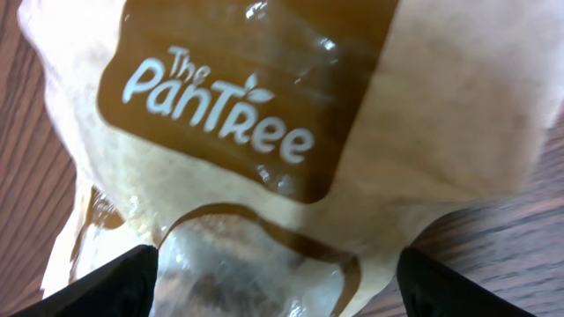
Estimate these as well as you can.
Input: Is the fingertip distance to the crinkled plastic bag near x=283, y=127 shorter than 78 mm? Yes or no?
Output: Yes.
